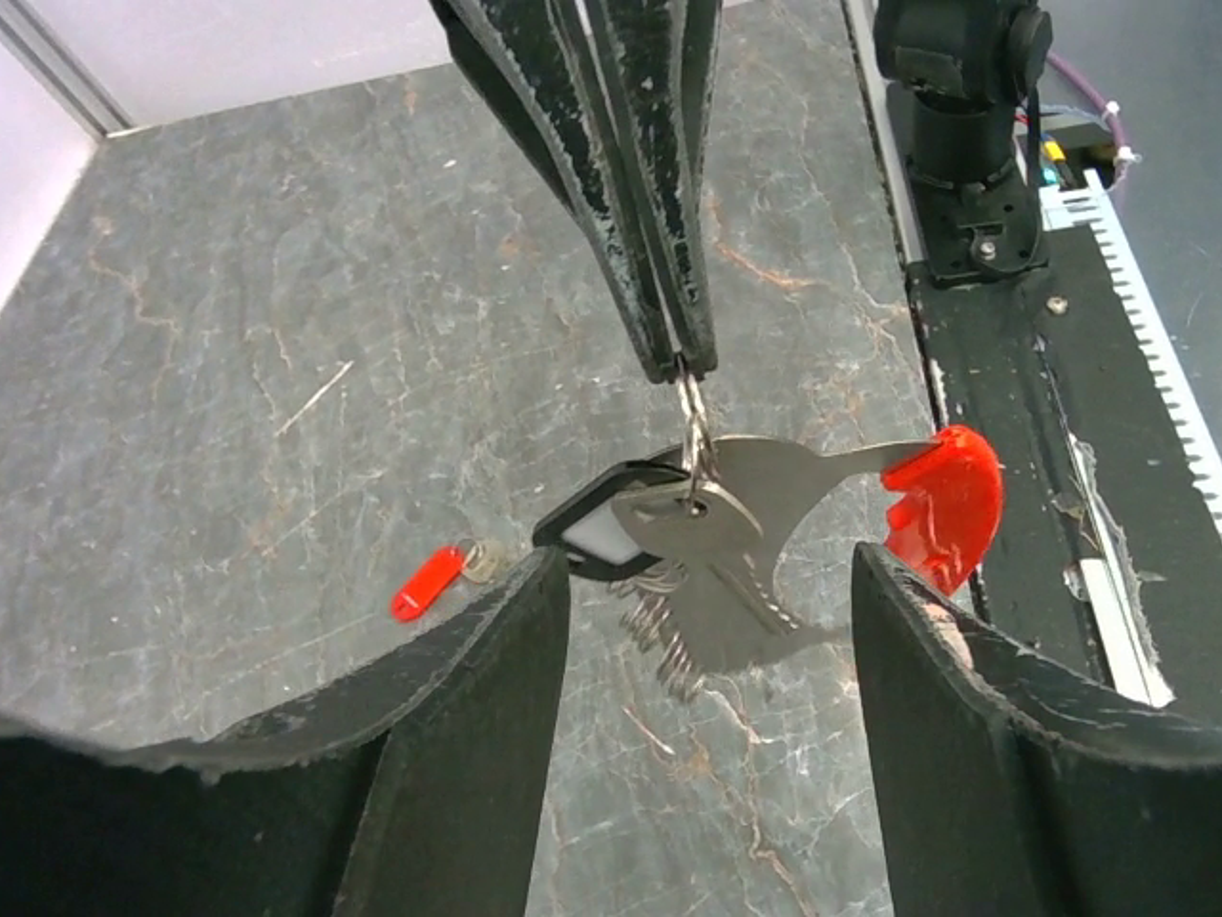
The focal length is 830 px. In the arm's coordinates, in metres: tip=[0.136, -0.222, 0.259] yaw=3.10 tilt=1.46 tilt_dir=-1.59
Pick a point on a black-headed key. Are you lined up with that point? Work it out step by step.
Black-headed key: pixel (606, 537)
Spot straight below the gripper: (841, 813)
Gap right in the image ≈ -0.020 m
Gap up in the image ≈ 0.009 m
Image right, in the arm's axes = (cos(yaw), sin(yaw)) = (cos(3.10), sin(3.10)) = (-0.999, 0.042)
Image up, in the arm's axes = (-sin(yaw), cos(yaw)) = (-0.042, -0.999)
Move = gap right × image right + gap up × image up = -0.020 × (-0.999, 0.042) + 0.009 × (-0.042, -0.999) = (0.020, -0.010) m
Target = tip + move = (0.136, -0.222) + (0.020, -0.010) = (0.156, -0.232) m
Length of the move = √(0.020² + (-0.010)²) = 0.022 m
Lined up (within 0.02 m)? 0.022 ≥ 0.02, so no
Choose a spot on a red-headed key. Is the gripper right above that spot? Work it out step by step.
Red-headed key: pixel (428, 583)
Spot straight below the gripper: (841, 813)
Gap right in the image ≈ -0.211 m
Gap up in the image ≈ 0.124 m
Image right, in the arm's axes = (cos(yaw), sin(yaw)) = (cos(3.10), sin(3.10)) = (-0.999, 0.042)
Image up, in the arm's axes = (-sin(yaw), cos(yaw)) = (-0.042, -0.999)
Move = gap right × image right + gap up × image up = -0.211 × (-0.999, 0.042) + 0.124 × (-0.042, -0.999) = (0.206, -0.133) m
Target = tip + move = (0.136, -0.222) + (0.206, -0.133) = (0.342, -0.355) m
Length of the move = √(0.206² + (-0.133)²) = 0.245 m
Lined up (within 0.02 m)? 0.245 ≥ 0.02, so no
